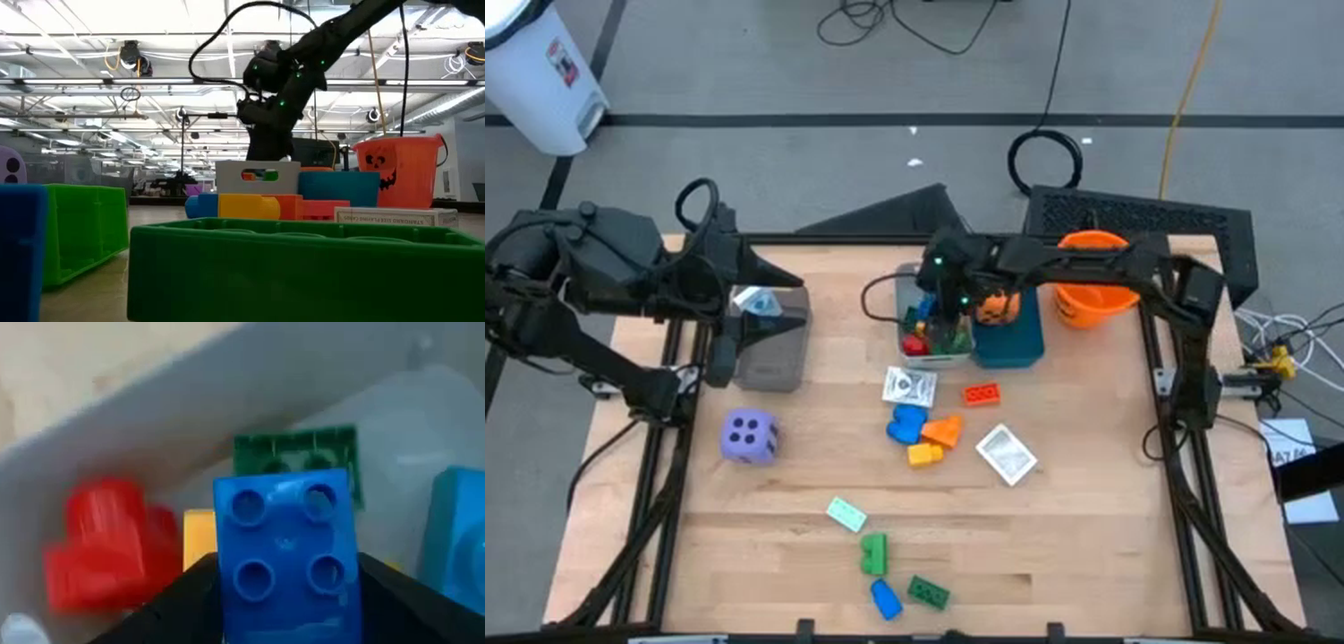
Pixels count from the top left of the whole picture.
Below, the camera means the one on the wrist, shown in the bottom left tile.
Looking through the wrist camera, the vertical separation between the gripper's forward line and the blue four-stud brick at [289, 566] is 1.0 centimeters up.
